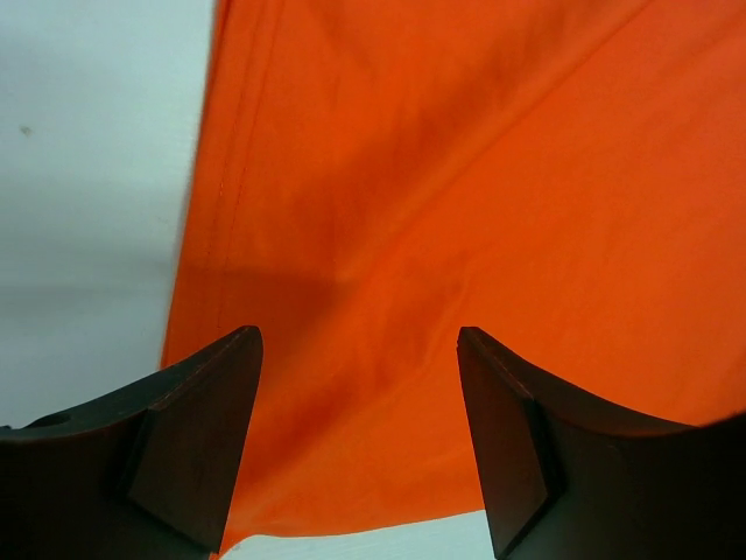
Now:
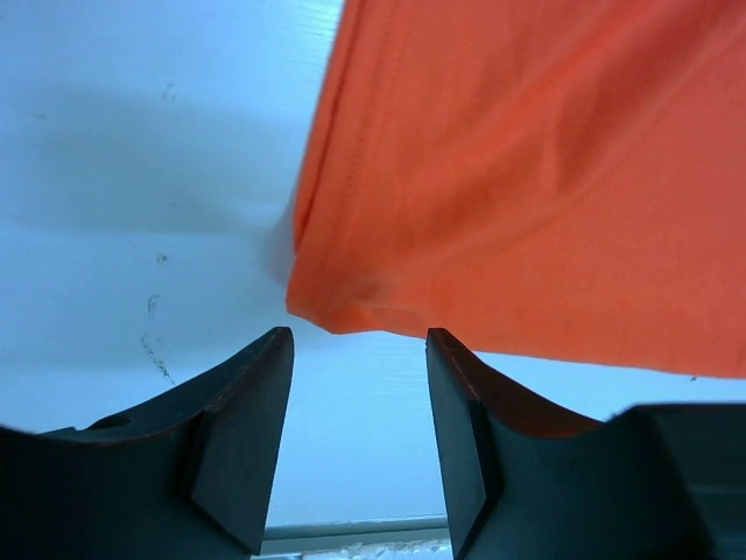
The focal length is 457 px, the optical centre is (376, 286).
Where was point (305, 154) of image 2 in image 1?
hidden
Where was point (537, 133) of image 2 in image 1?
[354, 362]
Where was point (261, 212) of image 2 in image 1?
hidden
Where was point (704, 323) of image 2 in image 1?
hidden
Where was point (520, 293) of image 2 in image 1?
[369, 487]
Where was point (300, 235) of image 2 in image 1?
hidden
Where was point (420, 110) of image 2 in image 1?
hidden
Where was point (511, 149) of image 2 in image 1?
[333, 379]
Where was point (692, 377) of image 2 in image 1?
hidden
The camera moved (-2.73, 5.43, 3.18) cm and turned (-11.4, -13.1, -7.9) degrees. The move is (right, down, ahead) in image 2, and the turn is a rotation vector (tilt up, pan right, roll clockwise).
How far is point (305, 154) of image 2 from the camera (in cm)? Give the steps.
In image 1: hidden, so can't triangulate
Estimated depth ≈ 16.7 cm
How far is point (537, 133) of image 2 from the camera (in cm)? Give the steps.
In image 1: (354, 362)
Lens distortion: small
Corrected for the turn = (354, 362) rotated by (11.4, 13.1, 7.9) degrees = (455, 274)
Parallax in y = 274 - 133 = 141 px
Pixels from centre = 274 - 286 = -12 px
Depth = (focal length · move down - pixels from centre · move ahead) / parallax = (457 · 5.43 - (-12) · 3.18) / 141 = (2481.51 - (-38.16)) / 141 = 2519.67 / 141 = 17.9 cm
